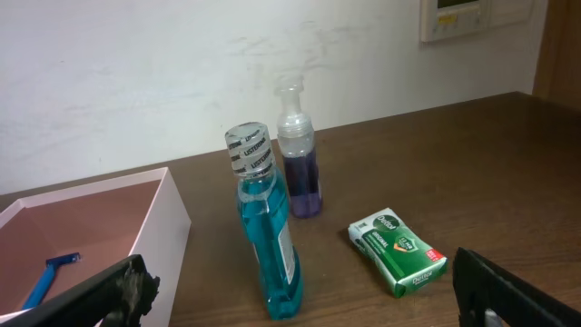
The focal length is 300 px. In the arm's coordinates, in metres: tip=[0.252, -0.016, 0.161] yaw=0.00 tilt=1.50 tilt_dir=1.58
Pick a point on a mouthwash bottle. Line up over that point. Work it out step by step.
Mouthwash bottle: pixel (260, 194)
Going straight down, the gripper lands: below the picture
Gap right in the picture ≈ -0.027 m
Gap up in the picture ≈ 0.109 m
Picture right, in the arm's axes = (cos(yaw), sin(yaw)) = (cos(0.00), sin(0.00)) = (1.000, 0.000)
Picture up, in the arm's axes = (-sin(yaw), cos(yaw)) = (0.000, 1.000)
Move = gap right · picture right + gap up · picture up = -0.027 · (1.000, 0.000) + 0.109 · (0.000, 1.000) = (-0.027, 0.109) m
Goal = tip + move = (0.252, -0.016) + (-0.027, 0.109) = (0.225, 0.093) m
Distance to move = √((-0.027)² + 0.109²) = 0.112 m
Lined up to begin with (within 0.02 m)? 0.112 ≥ 0.02, so no
